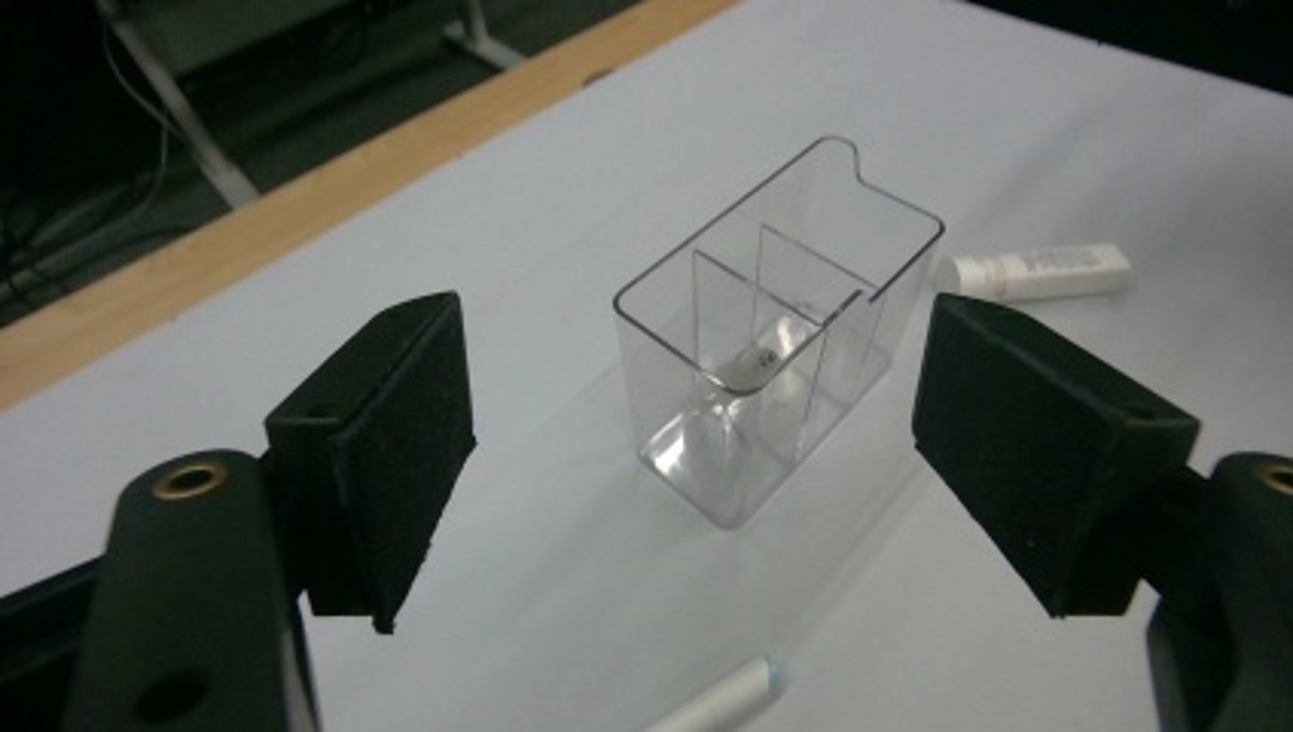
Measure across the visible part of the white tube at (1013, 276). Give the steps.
Physical span ~ 9.3 cm
Endpoints: (937, 283), (1128, 266)
Span in the image = sqrt((1128 - 937)**2 + (283 - 266)**2) = 192 px
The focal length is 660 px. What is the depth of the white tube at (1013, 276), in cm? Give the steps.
Distance from the camera = focal length * physical span / span in the image = 660 * 9.3 / 192 = 32.0 cm
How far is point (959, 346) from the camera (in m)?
0.10
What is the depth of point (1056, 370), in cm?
8.1
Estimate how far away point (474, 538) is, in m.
0.29
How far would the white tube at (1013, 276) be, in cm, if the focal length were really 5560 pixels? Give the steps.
Distance from the camera = focal length * physical span / span in the image = 5560 * 9.3 / 192 = 269.3 cm
